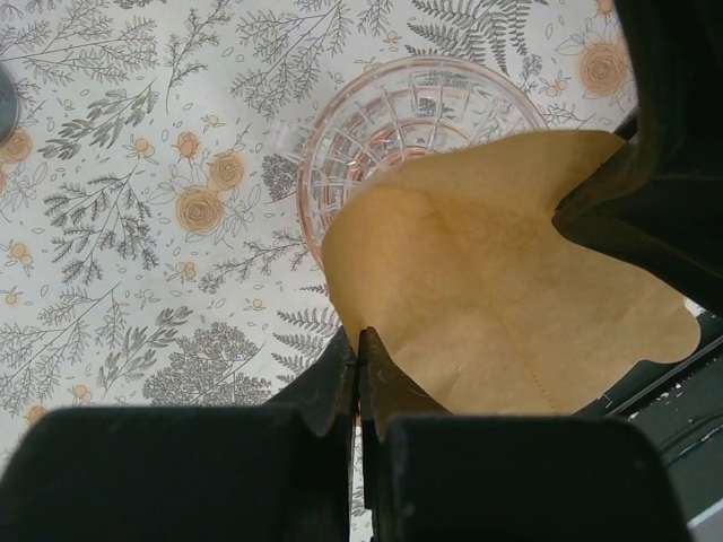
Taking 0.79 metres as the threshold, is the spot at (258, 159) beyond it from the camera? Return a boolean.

False

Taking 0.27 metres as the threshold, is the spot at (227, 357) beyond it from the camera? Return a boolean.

True

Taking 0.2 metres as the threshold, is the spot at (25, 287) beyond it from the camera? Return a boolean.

True

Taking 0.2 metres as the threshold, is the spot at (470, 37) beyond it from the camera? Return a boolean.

True

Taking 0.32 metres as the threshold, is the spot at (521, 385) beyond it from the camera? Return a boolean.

False

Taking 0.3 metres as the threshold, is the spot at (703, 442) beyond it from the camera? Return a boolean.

True

